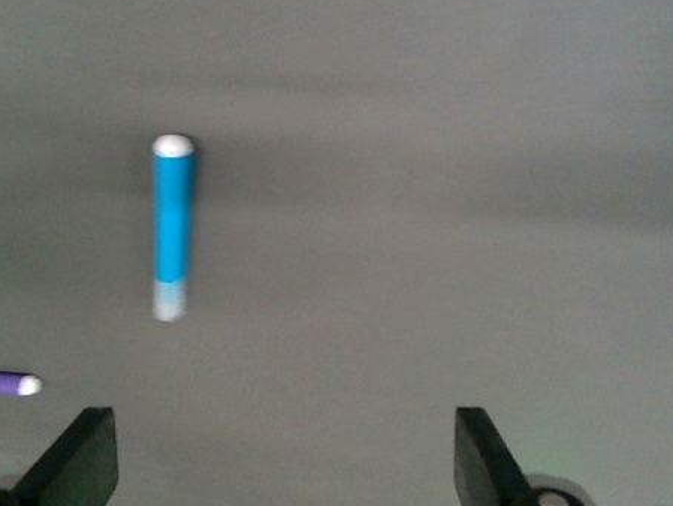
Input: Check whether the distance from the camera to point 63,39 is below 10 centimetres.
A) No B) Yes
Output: A
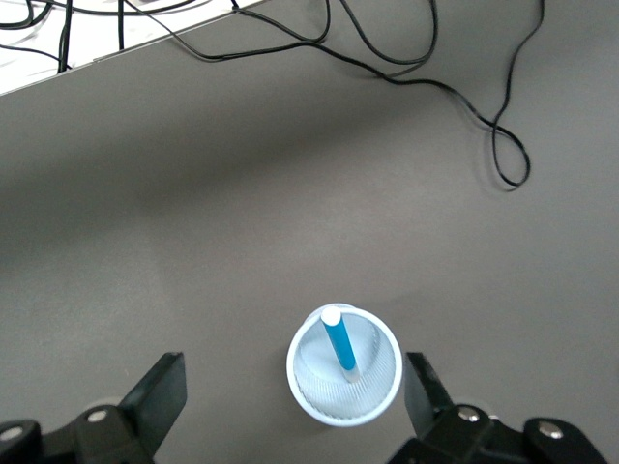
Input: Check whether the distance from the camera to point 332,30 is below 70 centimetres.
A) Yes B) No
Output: A
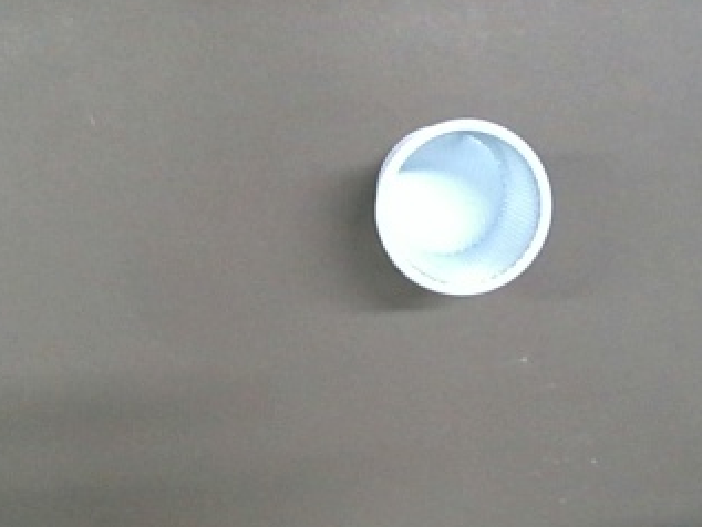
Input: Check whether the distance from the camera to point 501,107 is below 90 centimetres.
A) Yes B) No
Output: A
